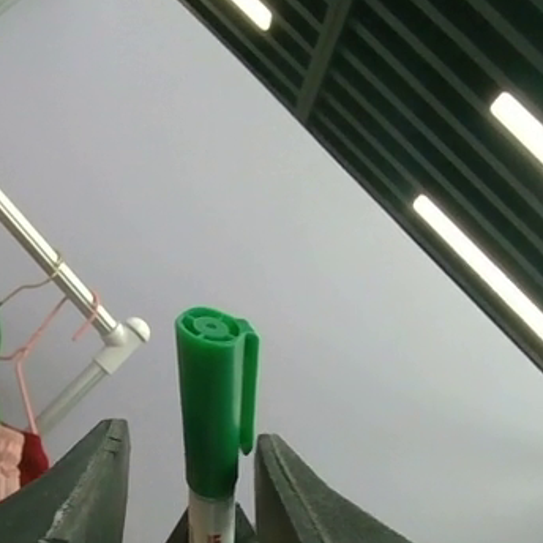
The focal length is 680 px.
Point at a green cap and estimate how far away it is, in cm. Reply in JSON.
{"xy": [215, 337], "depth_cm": 11.6}
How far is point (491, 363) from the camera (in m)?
0.839
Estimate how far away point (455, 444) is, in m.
0.821
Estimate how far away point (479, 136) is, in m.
2.273
